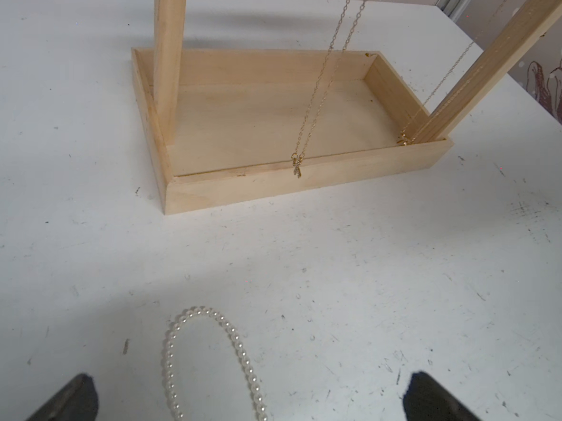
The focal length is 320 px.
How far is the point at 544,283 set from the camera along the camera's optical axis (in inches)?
13.54

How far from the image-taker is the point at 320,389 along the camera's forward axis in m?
0.219

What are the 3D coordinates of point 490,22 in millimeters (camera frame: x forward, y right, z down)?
(673, 409, -350)

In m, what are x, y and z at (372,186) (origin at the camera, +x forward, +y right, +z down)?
(0.339, 0.091, -0.023)

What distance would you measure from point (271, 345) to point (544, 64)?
2.278ft

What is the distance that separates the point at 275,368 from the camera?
0.215 m

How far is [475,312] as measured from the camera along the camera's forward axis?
296 mm

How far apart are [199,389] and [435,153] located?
1.027 ft

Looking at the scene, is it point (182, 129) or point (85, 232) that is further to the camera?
point (182, 129)

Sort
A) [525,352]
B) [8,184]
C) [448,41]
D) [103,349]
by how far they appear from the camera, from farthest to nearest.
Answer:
[448,41] > [525,352] > [8,184] > [103,349]

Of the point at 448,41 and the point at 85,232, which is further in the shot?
the point at 448,41

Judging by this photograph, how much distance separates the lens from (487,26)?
26.71 inches

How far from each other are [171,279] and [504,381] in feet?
0.875

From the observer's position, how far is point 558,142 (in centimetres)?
51.9

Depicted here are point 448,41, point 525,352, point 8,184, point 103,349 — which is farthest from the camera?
point 448,41

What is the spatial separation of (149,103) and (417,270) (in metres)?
0.266

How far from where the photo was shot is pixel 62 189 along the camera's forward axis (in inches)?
8.95

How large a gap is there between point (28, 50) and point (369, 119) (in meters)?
0.369

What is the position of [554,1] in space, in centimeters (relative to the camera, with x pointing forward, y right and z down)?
(25.1, 19.6, -14.2)

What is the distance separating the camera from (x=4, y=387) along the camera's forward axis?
161 millimetres

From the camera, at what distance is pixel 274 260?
25.7 cm

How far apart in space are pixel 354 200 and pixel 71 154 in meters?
0.254

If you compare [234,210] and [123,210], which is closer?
[123,210]
